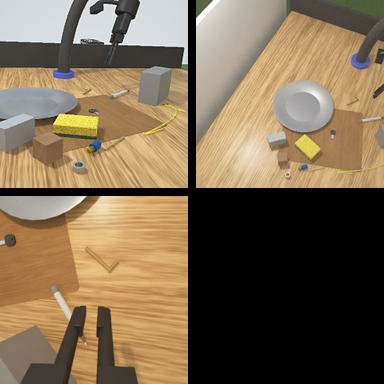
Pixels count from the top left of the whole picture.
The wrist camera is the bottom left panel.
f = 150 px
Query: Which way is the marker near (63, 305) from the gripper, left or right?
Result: Left
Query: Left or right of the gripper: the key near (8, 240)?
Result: Left
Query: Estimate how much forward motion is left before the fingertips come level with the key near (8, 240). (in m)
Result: 0.145m
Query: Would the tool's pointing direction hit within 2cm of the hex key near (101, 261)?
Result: No
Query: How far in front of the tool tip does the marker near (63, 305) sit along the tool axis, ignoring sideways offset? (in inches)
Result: 3.1in
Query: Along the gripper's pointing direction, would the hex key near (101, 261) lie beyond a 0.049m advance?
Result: Yes
